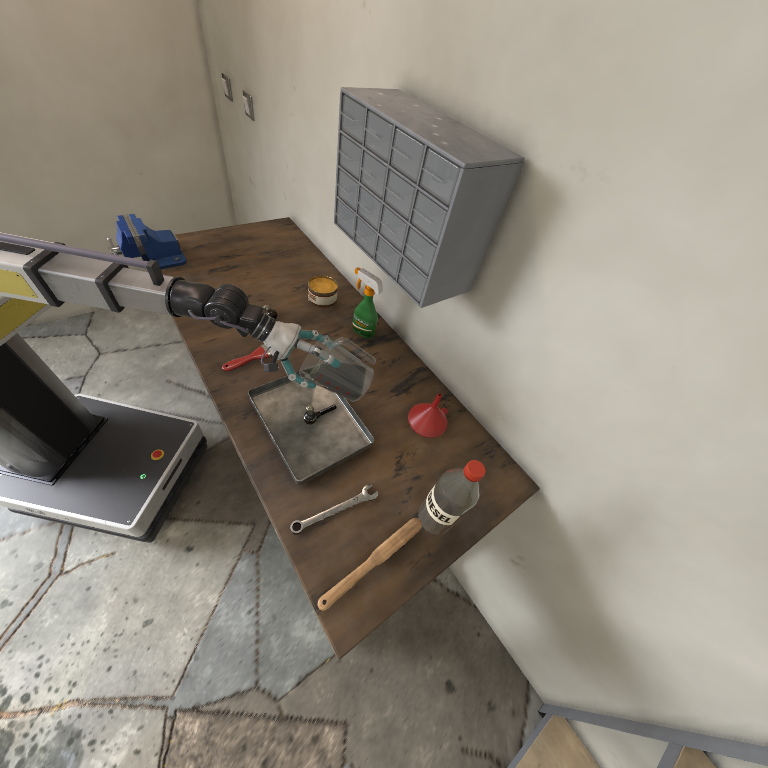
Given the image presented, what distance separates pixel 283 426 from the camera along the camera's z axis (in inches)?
35.53

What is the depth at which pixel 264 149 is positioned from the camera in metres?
1.53

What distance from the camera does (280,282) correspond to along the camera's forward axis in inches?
49.99

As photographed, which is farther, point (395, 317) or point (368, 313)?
point (395, 317)

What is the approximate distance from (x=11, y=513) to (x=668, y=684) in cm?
232.5

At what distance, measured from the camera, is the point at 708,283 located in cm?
49.5

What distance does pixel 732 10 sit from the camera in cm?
39.2

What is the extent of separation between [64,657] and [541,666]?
1.69 m

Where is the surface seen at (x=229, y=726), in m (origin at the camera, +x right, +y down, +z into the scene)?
(-0.522, 1.157, 1.159)

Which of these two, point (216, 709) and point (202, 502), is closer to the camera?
point (216, 709)

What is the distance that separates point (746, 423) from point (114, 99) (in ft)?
8.20

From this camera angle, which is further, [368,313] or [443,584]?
[443,584]

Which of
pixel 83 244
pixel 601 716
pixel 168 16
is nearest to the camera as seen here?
pixel 601 716

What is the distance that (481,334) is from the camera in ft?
2.91

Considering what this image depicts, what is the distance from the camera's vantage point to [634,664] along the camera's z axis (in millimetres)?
880

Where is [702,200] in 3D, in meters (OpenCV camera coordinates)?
(0.435, -0.251, 0.469)

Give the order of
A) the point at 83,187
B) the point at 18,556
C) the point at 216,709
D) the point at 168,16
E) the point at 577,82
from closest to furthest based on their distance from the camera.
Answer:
the point at 577,82 < the point at 216,709 < the point at 18,556 < the point at 168,16 < the point at 83,187

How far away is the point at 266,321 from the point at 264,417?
0.942 ft

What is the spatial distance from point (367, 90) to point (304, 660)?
1.79 meters

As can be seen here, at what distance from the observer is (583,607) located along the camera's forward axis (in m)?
0.95

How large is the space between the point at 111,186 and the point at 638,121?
2313 mm

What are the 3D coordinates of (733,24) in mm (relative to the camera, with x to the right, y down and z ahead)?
(403, -414, 395)

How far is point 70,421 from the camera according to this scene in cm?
131.8
